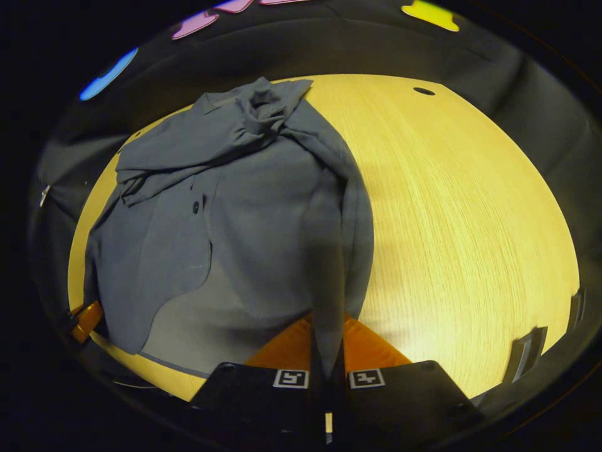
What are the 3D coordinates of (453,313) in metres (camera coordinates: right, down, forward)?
(0.122, 0.081, 0.114)

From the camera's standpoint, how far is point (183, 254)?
0.576ft

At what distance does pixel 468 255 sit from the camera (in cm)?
13.5

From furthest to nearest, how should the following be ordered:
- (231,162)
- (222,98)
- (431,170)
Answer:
(222,98), (231,162), (431,170)

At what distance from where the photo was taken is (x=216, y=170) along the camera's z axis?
22.4cm

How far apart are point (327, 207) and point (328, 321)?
10.4 centimetres

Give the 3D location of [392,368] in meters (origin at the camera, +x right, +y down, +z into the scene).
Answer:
(0.037, 0.069, 0.058)

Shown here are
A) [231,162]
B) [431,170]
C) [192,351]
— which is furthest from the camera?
[231,162]

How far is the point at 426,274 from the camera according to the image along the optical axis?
0.449 feet

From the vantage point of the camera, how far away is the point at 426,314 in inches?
4.77

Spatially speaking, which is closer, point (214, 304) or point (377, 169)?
point (214, 304)

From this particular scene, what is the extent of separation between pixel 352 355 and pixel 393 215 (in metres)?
0.136

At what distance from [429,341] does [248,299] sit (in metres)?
0.149

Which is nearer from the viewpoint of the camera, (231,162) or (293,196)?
(293,196)

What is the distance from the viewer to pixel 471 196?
16.1 centimetres

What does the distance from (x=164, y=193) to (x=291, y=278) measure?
0.223 meters

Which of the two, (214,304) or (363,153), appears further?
(363,153)

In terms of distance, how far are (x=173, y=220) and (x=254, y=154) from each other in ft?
0.428

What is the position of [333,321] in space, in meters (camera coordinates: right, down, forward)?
(0.021, 0.074, 0.122)

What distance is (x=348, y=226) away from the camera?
0.519 feet

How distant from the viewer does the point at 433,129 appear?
0.738 ft

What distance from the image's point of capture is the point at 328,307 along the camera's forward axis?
0.130 metres

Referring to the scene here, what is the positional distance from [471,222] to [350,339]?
0.171 m
